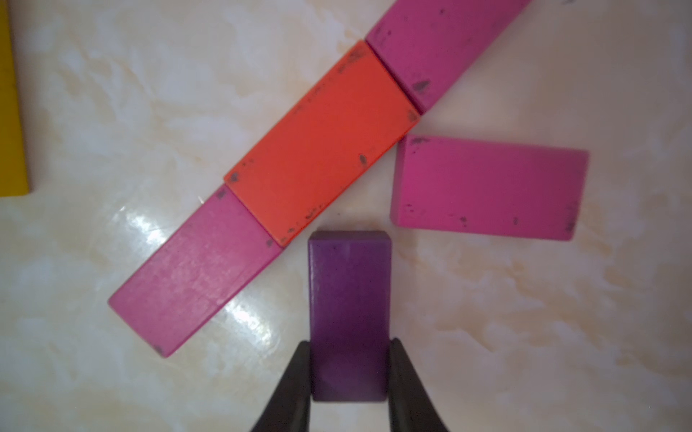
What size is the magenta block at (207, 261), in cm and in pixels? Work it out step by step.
Actual size ≈ 5.9 cm
Edge pixels: (136, 332), (253, 217)
Size in the image = √((253 − 136)² + (332 − 217)²) = 164 px
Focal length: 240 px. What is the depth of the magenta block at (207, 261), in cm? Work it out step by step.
Distance = focal length × actual size ÷ size in the image = 240 × 5.9 ÷ 164 = 8.6 cm
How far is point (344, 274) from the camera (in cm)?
8.3
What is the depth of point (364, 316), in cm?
8.4
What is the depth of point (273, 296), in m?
0.101
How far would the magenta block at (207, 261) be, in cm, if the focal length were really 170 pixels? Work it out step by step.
Distance = focal length × actual size ÷ size in the image = 170 × 5.9 ÷ 164 = 6.1 cm
